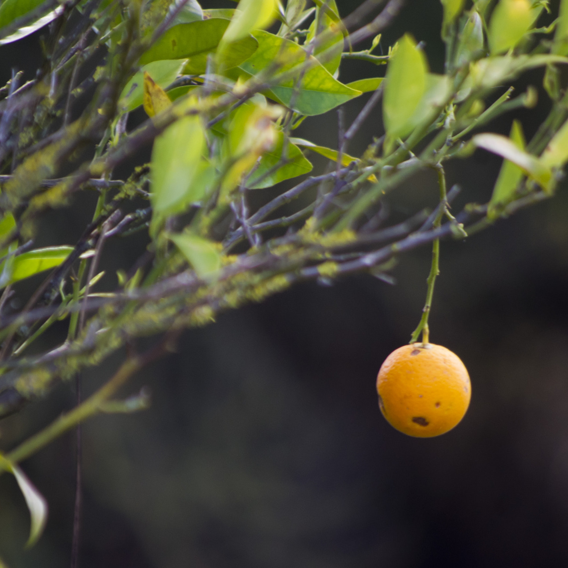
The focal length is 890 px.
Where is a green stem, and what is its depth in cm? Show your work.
Location: (433, 266)
Endpoints: (422, 342), (442, 168)
Apparent size = sqrt((442 - 422)**2 + (342 - 168)**2) = 175 px
True size ~ 12.6 cm
Depth = focal length * true size / apparent size = 890 * 12.6 / 175 = 64.1 cm
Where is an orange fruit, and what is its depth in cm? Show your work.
Location: (423, 389)
Endpoints: (394, 351), (451, 428)
Apparent size = sqrt((451 - 394)**2 + (428 - 351)**2) = 96 px
True size ~ 7.2 cm
Depth = focal length * true size / apparent size = 890 * 7.2 / 96 = 66.8 cm
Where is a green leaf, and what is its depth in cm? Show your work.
Location: (311, 83)
Endpoints: (253, 35), (340, 104)
Apparent size = sqrt((340 - 253)**2 + (104 - 35)**2) = 111 px
True size ~ 7.6 cm
Depth = focal length * true size / apparent size = 890 * 7.6 / 111 = 60.9 cm
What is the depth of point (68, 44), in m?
0.56
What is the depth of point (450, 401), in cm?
66.1
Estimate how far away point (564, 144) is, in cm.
42.5
